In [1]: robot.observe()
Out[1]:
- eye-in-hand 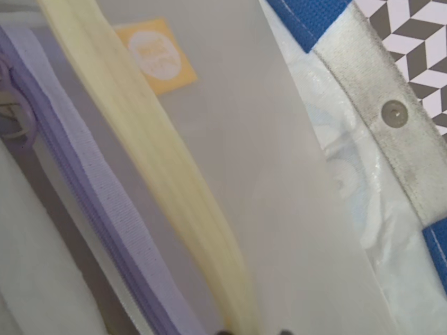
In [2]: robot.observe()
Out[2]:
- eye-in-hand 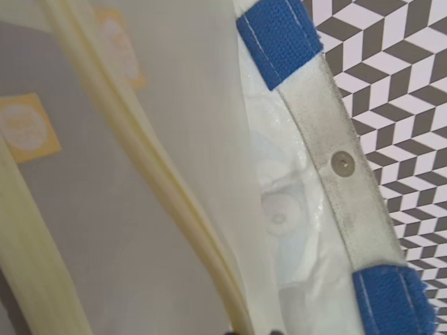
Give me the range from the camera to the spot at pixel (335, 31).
In camera coordinates, the spot at pixel (335, 31) has a depth of 29.6 cm.

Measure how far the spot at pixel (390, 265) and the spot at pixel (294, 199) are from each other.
From the spot at pixel (390, 265) to the spot at pixel (294, 199) it is 6.0 cm.

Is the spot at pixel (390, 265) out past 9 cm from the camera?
yes

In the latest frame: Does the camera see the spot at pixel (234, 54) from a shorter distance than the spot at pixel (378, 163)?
yes

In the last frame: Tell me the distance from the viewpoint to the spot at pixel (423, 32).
The distance between the lens and the spot at pixel (423, 32) is 27.5 cm.

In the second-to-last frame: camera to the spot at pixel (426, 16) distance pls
In camera coordinates, the spot at pixel (426, 16) has a depth of 28.1 cm.

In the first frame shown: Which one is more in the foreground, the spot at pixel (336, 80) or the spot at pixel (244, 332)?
In the comparison between the spot at pixel (336, 80) and the spot at pixel (244, 332), the closer to the camera is the spot at pixel (244, 332).

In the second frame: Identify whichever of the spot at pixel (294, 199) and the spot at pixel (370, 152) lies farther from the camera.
In terms of distance to the camera, between the spot at pixel (294, 199) and the spot at pixel (370, 152) the larger belongs to the spot at pixel (370, 152).

